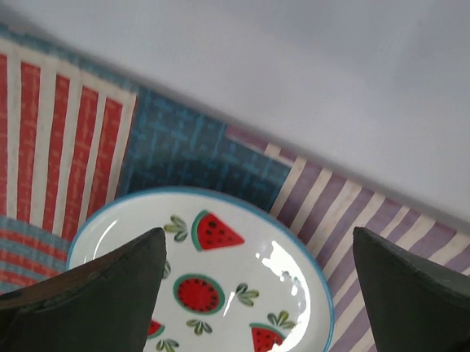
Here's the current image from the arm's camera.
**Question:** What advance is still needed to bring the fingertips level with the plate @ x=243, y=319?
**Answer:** 0.5 centimeters.

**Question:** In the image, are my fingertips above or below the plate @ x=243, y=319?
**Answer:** Above.

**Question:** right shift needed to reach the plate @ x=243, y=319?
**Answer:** no

